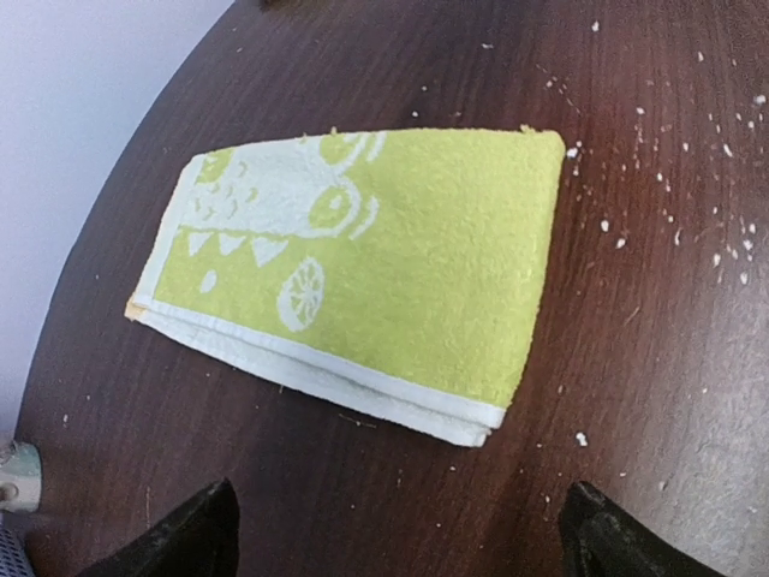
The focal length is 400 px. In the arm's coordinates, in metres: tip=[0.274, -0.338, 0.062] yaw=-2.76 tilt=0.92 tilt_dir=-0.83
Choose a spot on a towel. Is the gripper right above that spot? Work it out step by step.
Towel: at (362, 269)
Spot straight below the gripper: (458, 496)
Offset right in the image: about -0.033 m
Offset up in the image: about 0.091 m
Image right, in the arm's axes = (cos(yaw), sin(yaw)) = (cos(-2.76), sin(-2.76)) = (-0.928, -0.372)
Image up, in the arm's axes = (-sin(yaw), cos(yaw)) = (0.372, -0.928)
Move = offset right * image right + offset up * image up = -0.033 * (-0.928, -0.372) + 0.091 * (0.372, -0.928) = (0.064, -0.072) m
Goal = tip + move = (0.274, -0.338) + (0.064, -0.072) = (0.338, -0.410) m
Distance to move = sqrt(0.064^2 + (-0.072)^2) = 0.096 m
Lined up (within 0.02 m)? 0.096 >= 0.02, so no
